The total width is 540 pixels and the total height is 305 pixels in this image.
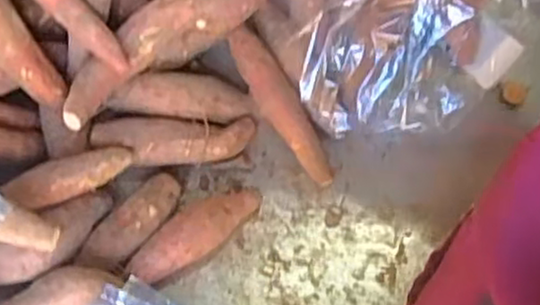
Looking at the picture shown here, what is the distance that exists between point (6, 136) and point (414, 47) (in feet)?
0.986

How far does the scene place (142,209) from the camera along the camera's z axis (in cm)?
49.6

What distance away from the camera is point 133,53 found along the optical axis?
0.520m

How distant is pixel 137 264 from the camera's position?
0.477 meters

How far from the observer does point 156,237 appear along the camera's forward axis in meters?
0.489

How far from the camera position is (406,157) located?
0.548m

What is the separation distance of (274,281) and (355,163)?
114mm

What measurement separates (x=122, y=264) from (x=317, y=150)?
6.62 inches

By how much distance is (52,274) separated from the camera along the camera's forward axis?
1.454 ft

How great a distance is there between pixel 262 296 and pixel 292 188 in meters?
0.088

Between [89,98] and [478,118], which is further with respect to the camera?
[478,118]

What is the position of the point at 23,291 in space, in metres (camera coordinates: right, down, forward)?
(-0.160, 0.090, 0.443)

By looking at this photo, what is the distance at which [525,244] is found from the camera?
0.211 m

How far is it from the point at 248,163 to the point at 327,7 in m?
0.130

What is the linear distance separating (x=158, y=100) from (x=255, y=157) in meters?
0.089

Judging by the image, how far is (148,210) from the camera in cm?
49.6

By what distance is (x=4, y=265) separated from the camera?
436 millimetres

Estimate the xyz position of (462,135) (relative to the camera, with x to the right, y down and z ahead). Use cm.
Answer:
(15.1, -1.2, 55.6)

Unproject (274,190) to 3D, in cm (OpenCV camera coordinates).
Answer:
(0.3, 3.0, 54.0)
